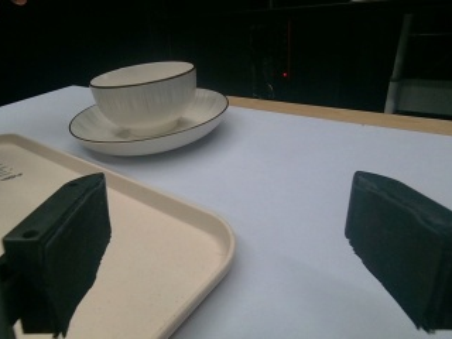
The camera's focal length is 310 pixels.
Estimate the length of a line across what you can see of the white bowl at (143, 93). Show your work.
True size ≈ 9.9 cm
Opposite edges: (99, 106), (194, 92)
Size in pixels = sqrt((194 - 99)^2 + (106 - 92)^2) = 96 px
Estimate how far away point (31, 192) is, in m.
0.272
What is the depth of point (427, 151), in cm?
27.0
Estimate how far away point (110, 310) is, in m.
0.158
